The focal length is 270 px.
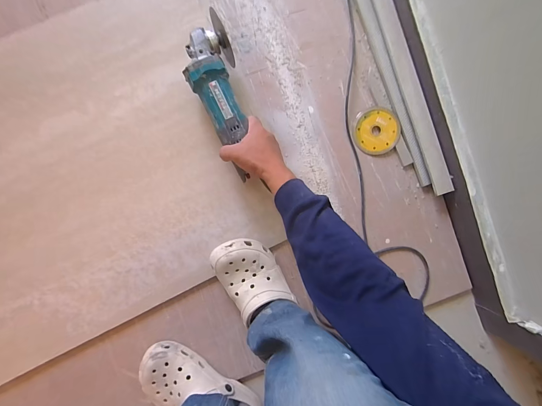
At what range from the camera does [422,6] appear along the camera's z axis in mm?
523

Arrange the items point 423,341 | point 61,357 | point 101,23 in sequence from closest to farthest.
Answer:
point 423,341 → point 101,23 → point 61,357

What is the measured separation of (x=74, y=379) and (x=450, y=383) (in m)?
0.68

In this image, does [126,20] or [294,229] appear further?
[126,20]

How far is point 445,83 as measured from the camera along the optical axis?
52.1cm

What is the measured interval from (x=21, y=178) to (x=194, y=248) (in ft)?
1.12

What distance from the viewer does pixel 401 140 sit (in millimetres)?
593

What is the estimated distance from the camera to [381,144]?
59.4cm

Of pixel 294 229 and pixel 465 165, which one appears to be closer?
pixel 294 229

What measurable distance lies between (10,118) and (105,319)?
413mm

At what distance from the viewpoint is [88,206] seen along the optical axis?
51.8 centimetres

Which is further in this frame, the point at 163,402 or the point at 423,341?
the point at 163,402

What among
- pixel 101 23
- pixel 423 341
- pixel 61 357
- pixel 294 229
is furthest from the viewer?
pixel 61 357

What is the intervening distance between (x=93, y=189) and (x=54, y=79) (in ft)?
0.69

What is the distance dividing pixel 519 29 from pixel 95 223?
0.78 metres

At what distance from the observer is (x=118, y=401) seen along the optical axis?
1.820 ft

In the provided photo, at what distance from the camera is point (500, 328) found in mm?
572

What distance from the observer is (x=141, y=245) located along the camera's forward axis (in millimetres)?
539

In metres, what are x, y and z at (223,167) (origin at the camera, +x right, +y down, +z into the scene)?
(-0.095, -0.072, 0.546)

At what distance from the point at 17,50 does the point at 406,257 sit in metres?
0.85

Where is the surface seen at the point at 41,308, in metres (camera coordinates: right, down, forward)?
(-0.444, 0.204, 0.526)

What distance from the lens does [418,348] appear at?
0.757 ft

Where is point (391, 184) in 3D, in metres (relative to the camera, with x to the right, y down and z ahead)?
(0.267, -0.040, 0.602)
